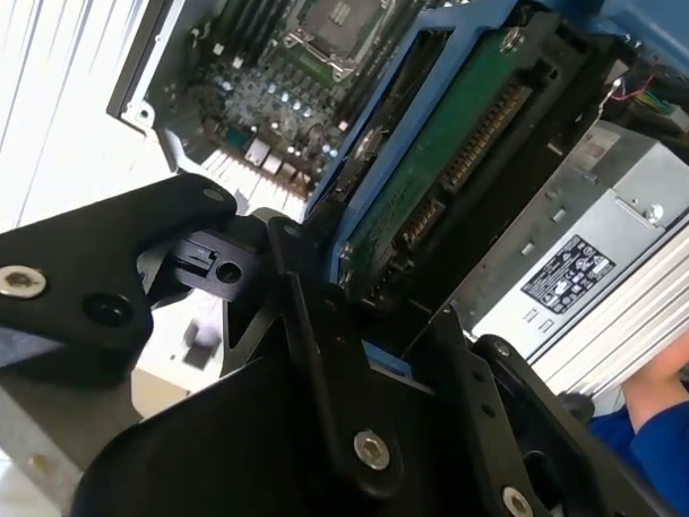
Is the spot at [487, 370] in excess of 20 centimeters from the lens? No
Let me check the distance from the spot at [487, 370] to the spot at [287, 191]. ~37.7 centimeters
Give me the direct distance from the spot at [58, 416] to the spot at [315, 367]. ~3.9 centimeters
Find the depth of the spot at [58, 416]. ~6.3 centimeters
Determine the additional camera distance of the spot at [287, 191] over the spot at [139, 258]. ~37.1 centimeters
